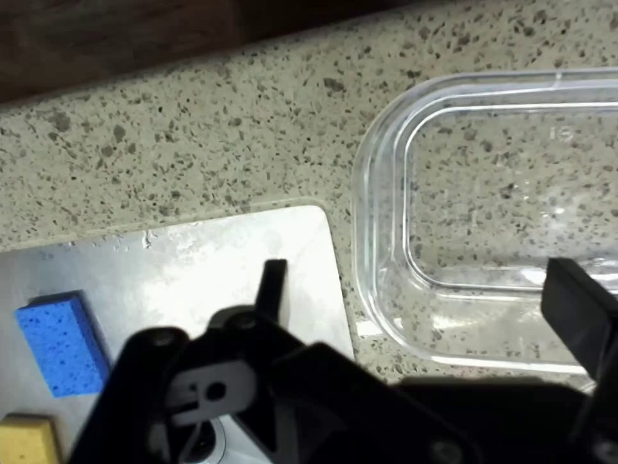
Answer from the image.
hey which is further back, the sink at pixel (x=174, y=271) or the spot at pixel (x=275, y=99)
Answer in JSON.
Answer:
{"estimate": "sink at pixel (x=174, y=271)"}
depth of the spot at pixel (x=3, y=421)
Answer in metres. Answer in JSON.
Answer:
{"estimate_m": 0.614}
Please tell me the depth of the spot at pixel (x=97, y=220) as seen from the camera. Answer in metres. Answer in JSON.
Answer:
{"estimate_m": 0.308}
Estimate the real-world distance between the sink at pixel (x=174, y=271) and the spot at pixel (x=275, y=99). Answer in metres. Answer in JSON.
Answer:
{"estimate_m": 0.283}
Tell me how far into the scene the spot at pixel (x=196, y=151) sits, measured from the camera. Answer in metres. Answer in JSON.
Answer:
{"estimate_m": 0.278}
